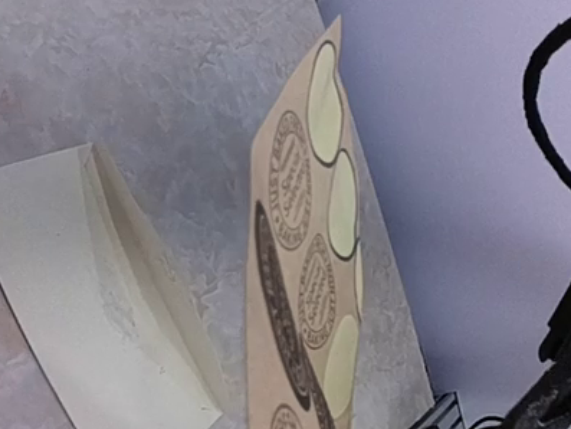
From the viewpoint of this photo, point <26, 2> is 328 mm away.
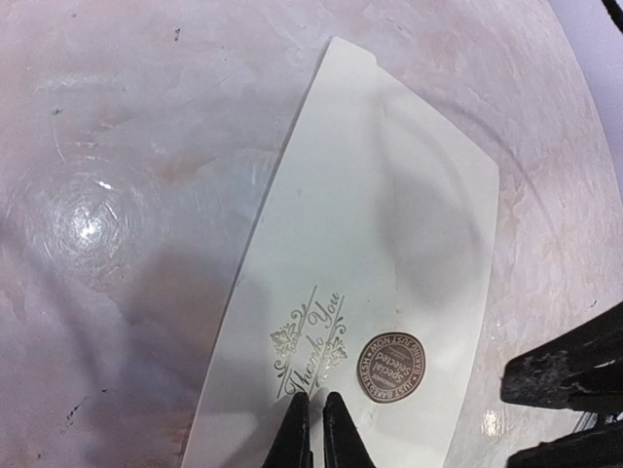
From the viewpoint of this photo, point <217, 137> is 96 mm away.
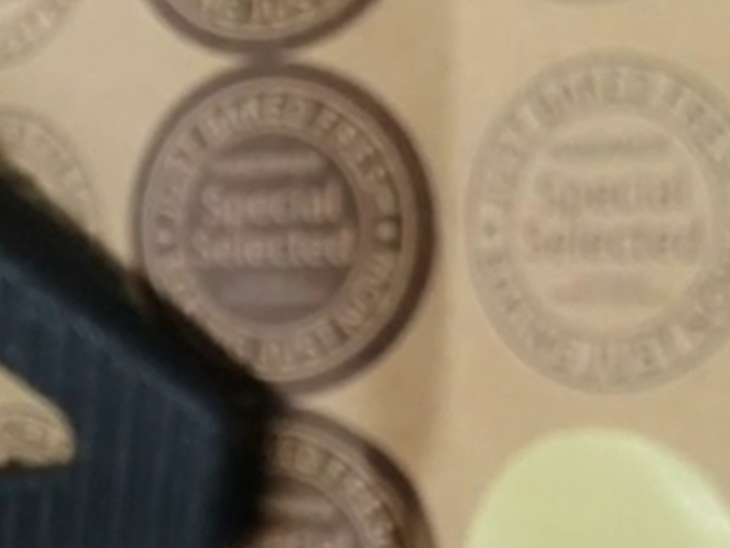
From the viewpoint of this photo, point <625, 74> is 86 mm away.
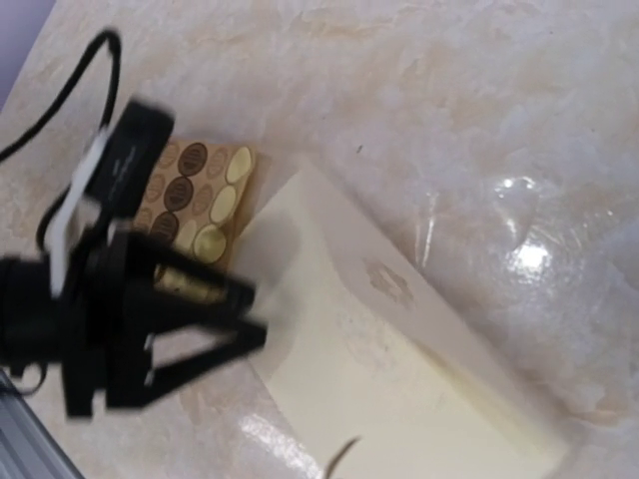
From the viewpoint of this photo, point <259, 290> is 308 mm away.
